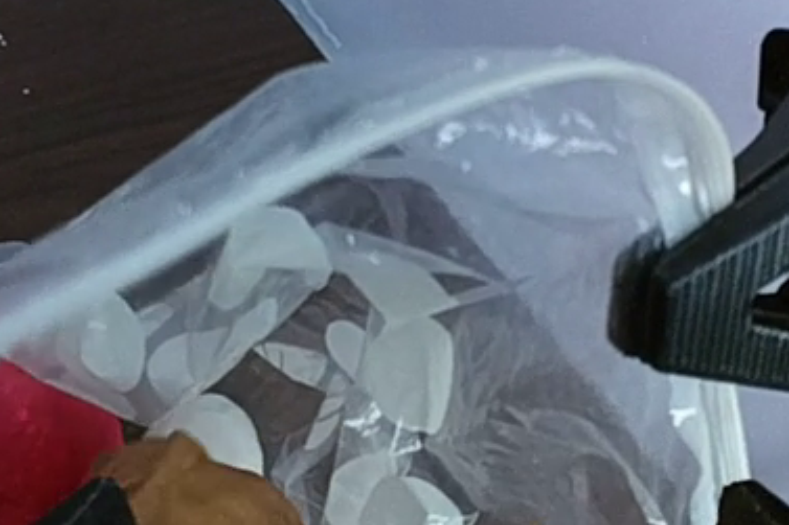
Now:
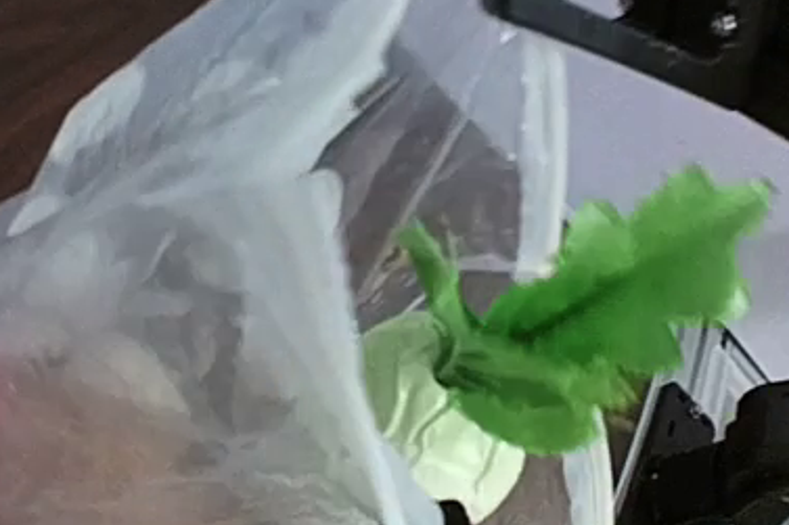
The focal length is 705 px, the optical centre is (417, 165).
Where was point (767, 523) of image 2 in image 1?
out of view
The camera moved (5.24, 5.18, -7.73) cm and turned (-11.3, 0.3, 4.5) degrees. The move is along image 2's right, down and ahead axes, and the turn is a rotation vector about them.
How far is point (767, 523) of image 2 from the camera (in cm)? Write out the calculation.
Match in image 1: out of view, so can't triangulate
Depth by eye ≈ 36.8 cm
